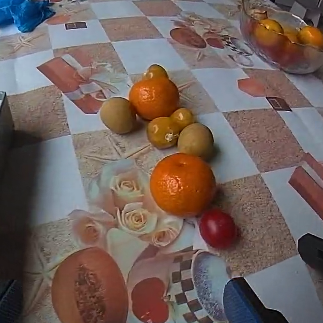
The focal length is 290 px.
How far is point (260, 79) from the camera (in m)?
0.27
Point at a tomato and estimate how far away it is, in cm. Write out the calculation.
Location: (219, 227)
Edge pixels: (203, 240), (233, 218)
Span in the image = √((233 - 203)² + (240 - 218)²) = 37 px
Actual span ≈ 2.2 cm
Distance from the camera = focal length · actual span / span in the image = 290 · 2.2 / 37 = 17.2 cm
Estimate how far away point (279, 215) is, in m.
0.18
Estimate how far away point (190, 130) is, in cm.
18.7
